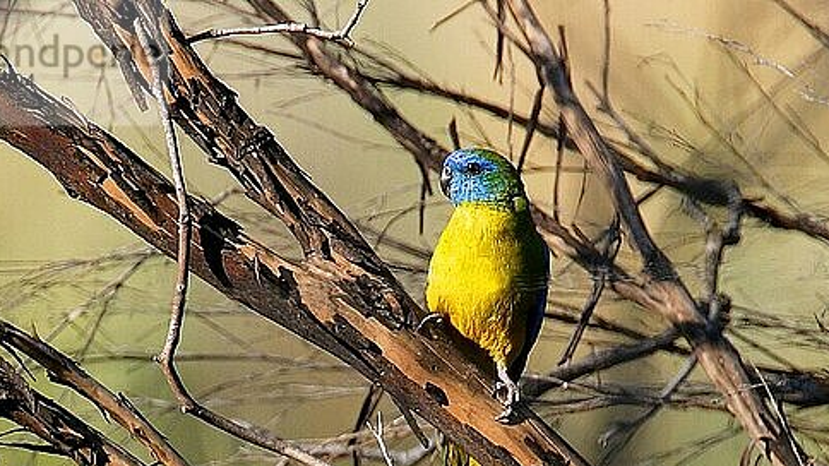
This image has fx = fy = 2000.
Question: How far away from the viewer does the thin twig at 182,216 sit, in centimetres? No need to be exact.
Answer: ~98 cm

